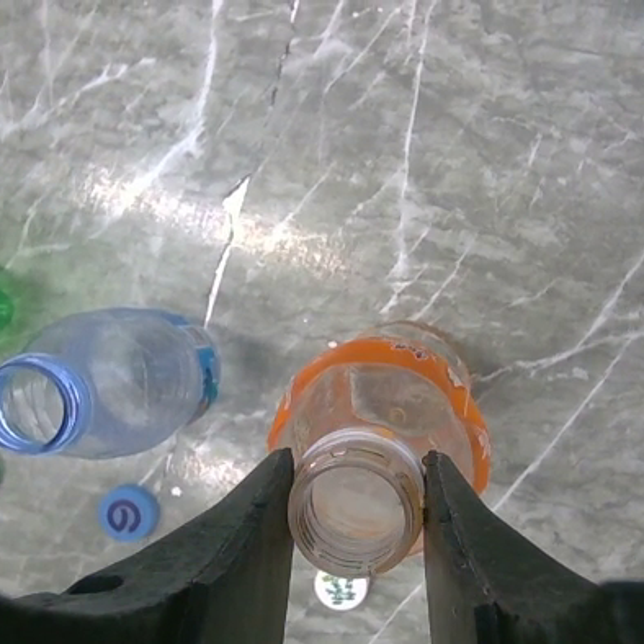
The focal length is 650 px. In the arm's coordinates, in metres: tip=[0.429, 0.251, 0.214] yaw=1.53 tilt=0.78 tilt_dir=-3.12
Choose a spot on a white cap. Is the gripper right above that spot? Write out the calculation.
White cap: at (339, 592)
Spot straight below the gripper: (358, 468)
Offset right in the image ≈ -0.031 m
Offset up in the image ≈ -0.112 m
Image right, in the arm's axes = (cos(yaw), sin(yaw)) = (cos(1.53), sin(1.53)) = (0.041, 0.999)
Image up, in the arm's axes = (-sin(yaw), cos(yaw)) = (-0.999, 0.041)
Move = offset right × image right + offset up × image up = -0.031 × (0.041, 0.999) + (-0.112) × (-0.999, 0.041) = (0.111, -0.036) m
Target = tip + move = (0.429, 0.251) + (0.111, -0.036) = (0.540, 0.215) m
Length of the move = √(0.111² + (-0.036)²) = 0.117 m
Lined up (within 0.02 m)? 0.117 ≥ 0.02, so no
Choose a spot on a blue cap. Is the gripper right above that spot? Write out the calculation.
Blue cap: at (128, 514)
Spot straight below the gripper: (358, 468)
Offset right in the image ≈ -0.149 m
Offset up in the image ≈ -0.071 m
Image right, in the arm's axes = (cos(yaw), sin(yaw)) = (cos(1.53), sin(1.53)) = (0.041, 0.999)
Image up, in the arm's axes = (-sin(yaw), cos(yaw)) = (-0.999, 0.041)
Move = offset right × image right + offset up × image up = -0.149 × (0.041, 0.999) + (-0.071) × (-0.999, 0.041) = (0.065, -0.152) m
Target = tip + move = (0.429, 0.251) + (0.065, -0.152) = (0.494, 0.099) m
Length of the move = √(0.065² + (-0.152)²) = 0.165 m
Lined up (within 0.02 m)? 0.165 ≥ 0.02, so no
